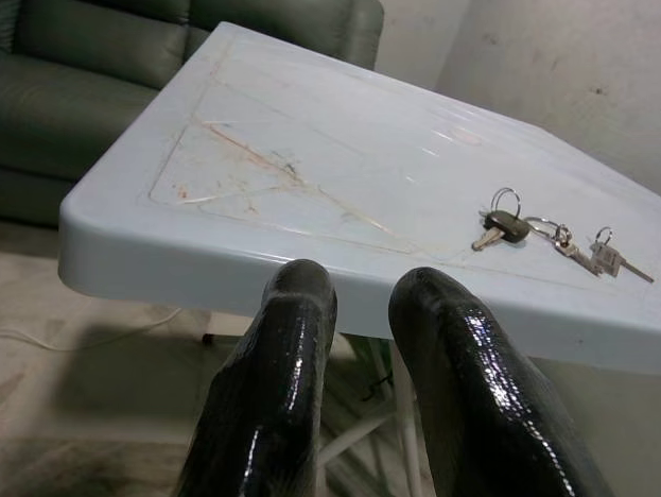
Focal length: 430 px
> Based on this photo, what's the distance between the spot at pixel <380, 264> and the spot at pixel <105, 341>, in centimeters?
I get 95.3 centimeters.
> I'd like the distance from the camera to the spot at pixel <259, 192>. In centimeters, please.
26.6 centimeters.
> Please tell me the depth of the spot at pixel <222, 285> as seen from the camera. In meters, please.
Approximately 0.207 meters.
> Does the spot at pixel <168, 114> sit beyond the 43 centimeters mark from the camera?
no
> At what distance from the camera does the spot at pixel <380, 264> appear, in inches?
Around 9.4 inches.
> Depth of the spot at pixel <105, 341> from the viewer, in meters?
The spot at pixel <105, 341> sits about 0.994 meters away.
